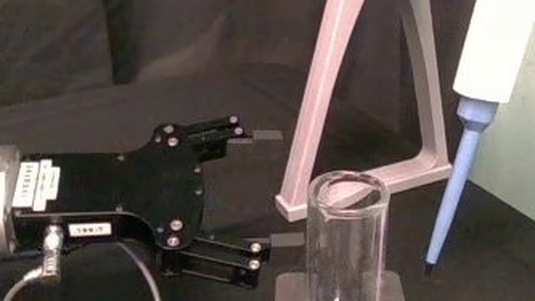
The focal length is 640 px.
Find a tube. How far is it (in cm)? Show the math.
Location: (346, 229)
Edge pixels: (308, 296), (379, 298)
Size in pixels = √((379 − 308)² + (298 − 296)²) = 71 px
Real size ≈ 1.6 cm
Depth = focal length × real size ÷ size in pixels = 640 × 1.6 ÷ 71 = 14.4 cm
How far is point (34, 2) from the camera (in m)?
0.691
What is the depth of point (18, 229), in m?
0.318
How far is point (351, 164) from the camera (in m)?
0.593
